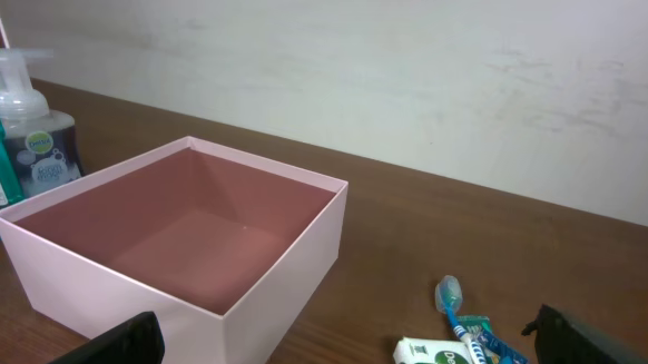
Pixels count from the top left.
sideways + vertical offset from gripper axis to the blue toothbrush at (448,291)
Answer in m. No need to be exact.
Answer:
0.10 meters right, 0.14 meters down
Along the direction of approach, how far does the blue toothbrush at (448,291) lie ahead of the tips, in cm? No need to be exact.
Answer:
20 centimeters
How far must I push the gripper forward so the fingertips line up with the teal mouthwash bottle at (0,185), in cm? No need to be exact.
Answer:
24 centimeters
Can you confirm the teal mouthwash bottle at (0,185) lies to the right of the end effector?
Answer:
no
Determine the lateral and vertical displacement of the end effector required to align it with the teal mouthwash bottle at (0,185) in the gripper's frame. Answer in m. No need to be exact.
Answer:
0.32 meters left, 0.06 meters down
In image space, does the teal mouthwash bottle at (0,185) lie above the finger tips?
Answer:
yes
